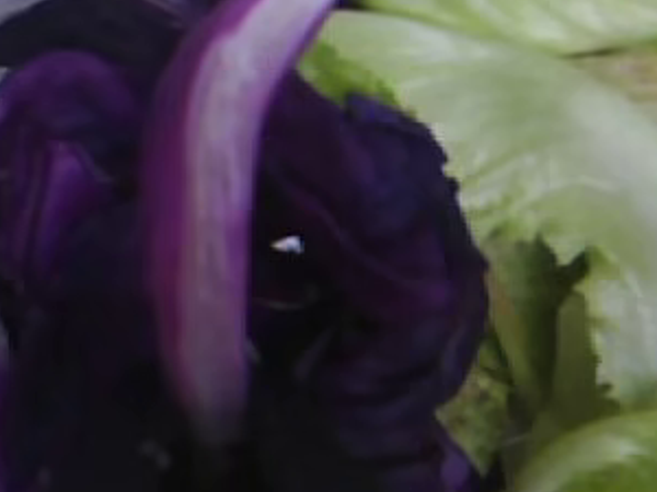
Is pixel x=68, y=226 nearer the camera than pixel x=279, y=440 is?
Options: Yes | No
No

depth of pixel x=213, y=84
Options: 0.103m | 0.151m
0.103m

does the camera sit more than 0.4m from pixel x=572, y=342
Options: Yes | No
No

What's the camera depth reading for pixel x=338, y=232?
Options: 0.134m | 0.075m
0.134m

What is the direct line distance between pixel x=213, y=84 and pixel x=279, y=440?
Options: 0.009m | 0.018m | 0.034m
0.034m

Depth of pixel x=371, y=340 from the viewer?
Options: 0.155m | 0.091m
0.155m

